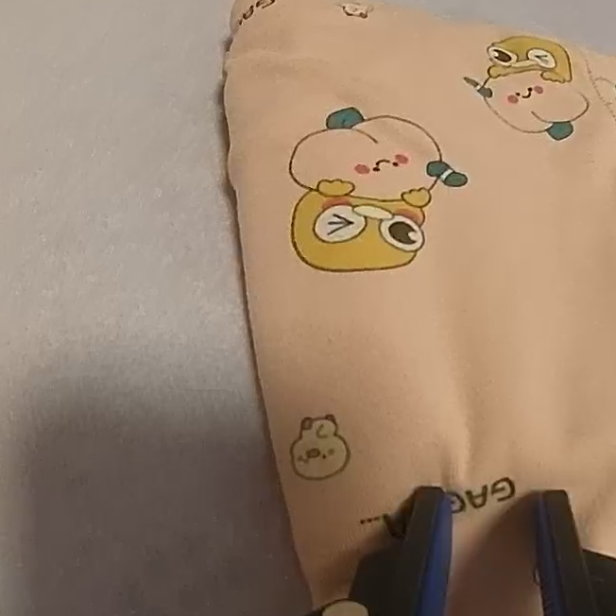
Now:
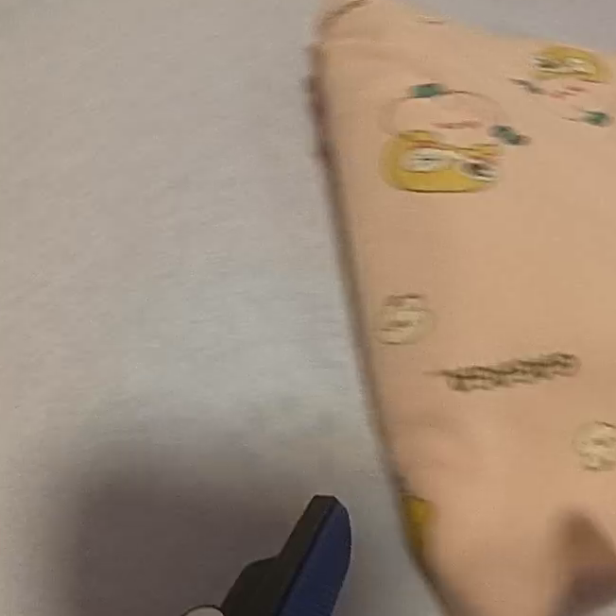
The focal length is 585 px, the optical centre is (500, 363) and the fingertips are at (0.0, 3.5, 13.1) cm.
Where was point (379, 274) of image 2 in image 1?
[282, 376]
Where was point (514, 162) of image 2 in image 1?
[449, 208]
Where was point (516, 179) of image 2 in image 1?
[452, 226]
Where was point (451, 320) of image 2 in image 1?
[367, 443]
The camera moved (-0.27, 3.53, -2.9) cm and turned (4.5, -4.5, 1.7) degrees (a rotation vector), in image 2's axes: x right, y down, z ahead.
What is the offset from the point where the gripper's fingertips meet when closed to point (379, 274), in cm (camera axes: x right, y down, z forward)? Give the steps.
Same point in image 1: (282, 376)
Lens distortion: small
Without the rotation = (282, 376) rotated by (-4.5, 4.5, -1.7) degrees = (333, 427)
Shift in y = 427 - 274 = 153 px
Pixels from centre = 427 - 363 = 64 px
Depth = (focal length · move down - pixels from centre · move ahead) / shift = (585 · 3.53 - 64 · (-2.9)) / 153 = (2065.05 - (-185.6)) / 153 = 2250.65 / 153 = 14.7 cm
Right of the camera = (x - centre x) · depth / focal length = (379 - 500) · 14.7 / 585 = -3.0 cm
Down from the camera = (y - centre y) · depth / focal length = (274 - 363) · 14.7 / 585 = -2.2 cm
From the fingertips = (right, down, depth) - fingertips = (-3.0, -2.2, 14.7) - (0.0, 3.5, 13.1) = (-3.0, -5.7, 1.6) cm
Between the fingers? no
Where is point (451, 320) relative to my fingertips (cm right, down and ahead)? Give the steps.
Same point in image 1: (367, 443)
Lens distortion: small
Without the rotation = (367, 443) rotated by (-4.5, 4.5, -1.7) degrees = (416, 492)
Shift in y = 492 - 320 = 172 px
Pixels from centre = 492 - 363 = 129 px
Depth = (focal length · move down - pixels from centre · move ahead) / shift = (585 · 3.53 - 129 · (-2.9)) / 172 = (2065.05 - (-374.1)) / 172 = 2439.15 / 172 = 14.2 cm
Right of the camera = (x - centre x) · depth / focal length = (451 - 500) · 14.2 / 585 = -1.2 cm
Down from the camera = (y - centre y) · depth / focal length = (320 - 363) · 14.2 / 585 = -1.0 cm
From the fingertips = (right, down, depth) - fingertips = (-1.2, -1.0, 14.2) - (0.0, 3.5, 13.1) = (-1.2, -4.5, 1.1) cm
Between the fingers? no
